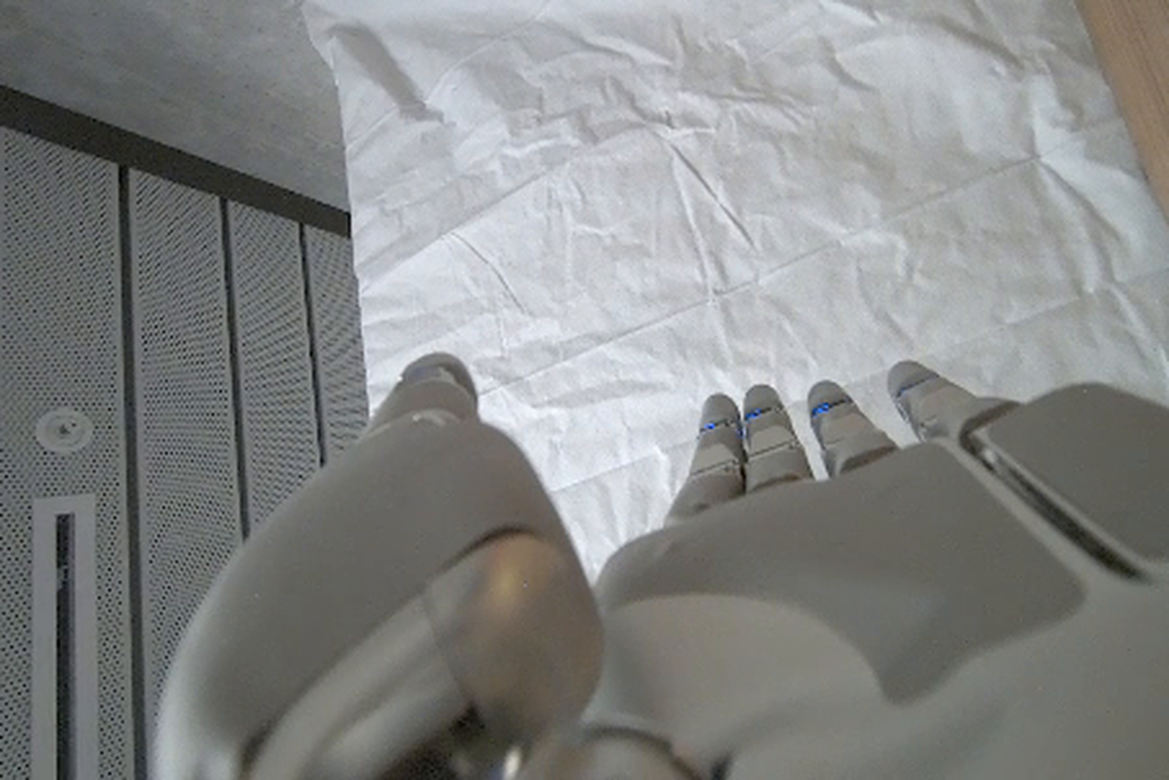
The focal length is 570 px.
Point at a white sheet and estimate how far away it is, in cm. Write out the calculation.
Position in the image: (741, 158)
Opposite edges: (354, 242), (1109, 92)
Size in pixels = sqrt((1109 - 354)^2 + (242 - 92)^2) = 770 px
Real size: about 83.9 cm
Distance = focal length * real size / size in pixels = 570 * 83.9 / 770 = 62.1 cm
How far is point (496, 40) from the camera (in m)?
0.730
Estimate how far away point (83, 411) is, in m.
1.050
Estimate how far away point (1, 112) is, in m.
1.065
